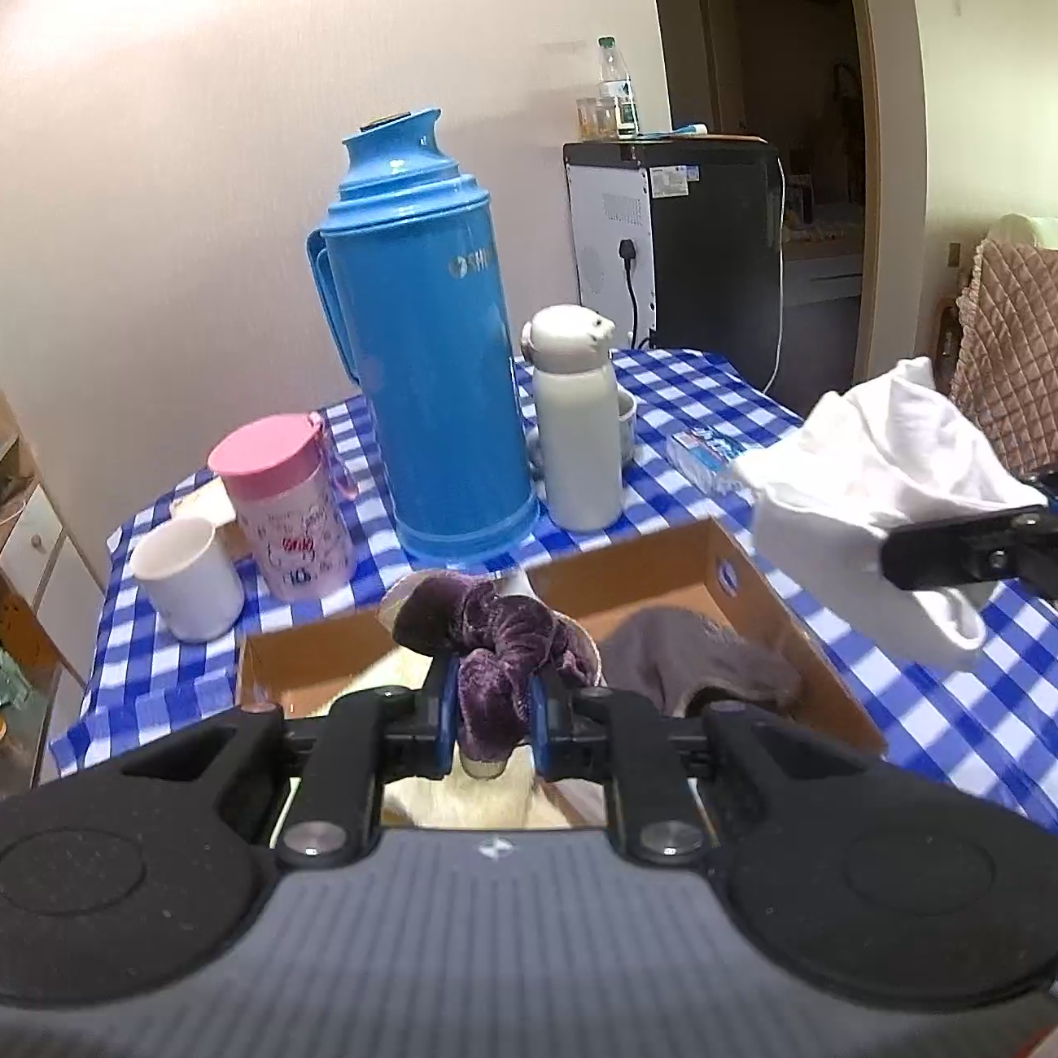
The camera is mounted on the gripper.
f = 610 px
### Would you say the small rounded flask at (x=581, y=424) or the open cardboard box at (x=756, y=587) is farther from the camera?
small rounded flask

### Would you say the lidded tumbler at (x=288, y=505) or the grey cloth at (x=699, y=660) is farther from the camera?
lidded tumbler

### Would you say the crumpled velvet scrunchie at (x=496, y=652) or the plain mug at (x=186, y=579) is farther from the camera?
plain mug

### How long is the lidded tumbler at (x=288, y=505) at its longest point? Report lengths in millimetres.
158

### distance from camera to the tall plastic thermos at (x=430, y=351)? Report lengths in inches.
16.4

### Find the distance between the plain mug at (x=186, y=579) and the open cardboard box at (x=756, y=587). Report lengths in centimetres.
41.8

